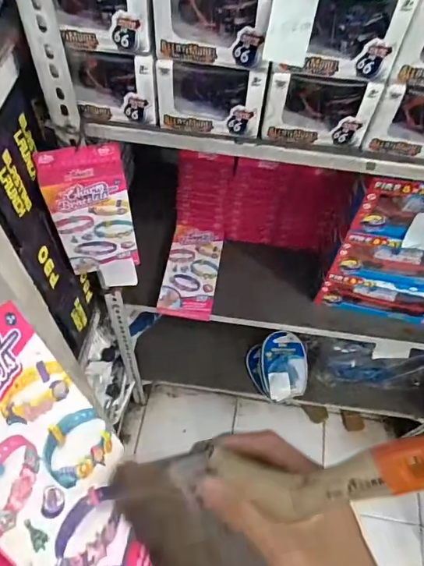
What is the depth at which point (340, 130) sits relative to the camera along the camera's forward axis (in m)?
0.523

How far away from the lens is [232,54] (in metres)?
0.464

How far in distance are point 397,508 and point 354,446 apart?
21.3 cm

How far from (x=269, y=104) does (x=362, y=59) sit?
10.4 cm

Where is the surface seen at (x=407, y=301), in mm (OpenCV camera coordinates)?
(390, 37, 905)

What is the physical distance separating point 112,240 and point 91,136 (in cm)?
18.3

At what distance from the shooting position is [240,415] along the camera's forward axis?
4.902ft

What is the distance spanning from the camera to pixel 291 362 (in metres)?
1.309

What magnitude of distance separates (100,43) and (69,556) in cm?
45.9

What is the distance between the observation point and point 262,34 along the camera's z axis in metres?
0.439

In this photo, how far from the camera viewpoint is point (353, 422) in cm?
151.7

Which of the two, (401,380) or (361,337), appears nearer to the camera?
(361,337)

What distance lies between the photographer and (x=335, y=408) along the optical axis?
4.979ft

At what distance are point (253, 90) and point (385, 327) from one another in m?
0.658

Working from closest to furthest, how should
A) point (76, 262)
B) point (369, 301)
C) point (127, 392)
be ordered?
point (76, 262)
point (369, 301)
point (127, 392)

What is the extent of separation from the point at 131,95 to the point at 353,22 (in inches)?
9.73

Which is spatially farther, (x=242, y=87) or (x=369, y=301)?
(x=369, y=301)

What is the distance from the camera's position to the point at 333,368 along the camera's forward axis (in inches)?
52.11

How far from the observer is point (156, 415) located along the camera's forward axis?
4.940ft

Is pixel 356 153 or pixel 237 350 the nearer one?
pixel 356 153

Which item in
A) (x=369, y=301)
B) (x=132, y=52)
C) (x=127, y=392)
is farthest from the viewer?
(x=127, y=392)

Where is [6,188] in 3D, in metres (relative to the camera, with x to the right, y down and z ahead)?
(-0.234, -0.108, 0.517)

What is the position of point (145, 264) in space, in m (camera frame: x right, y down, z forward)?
(-0.139, -0.038, 0.947)
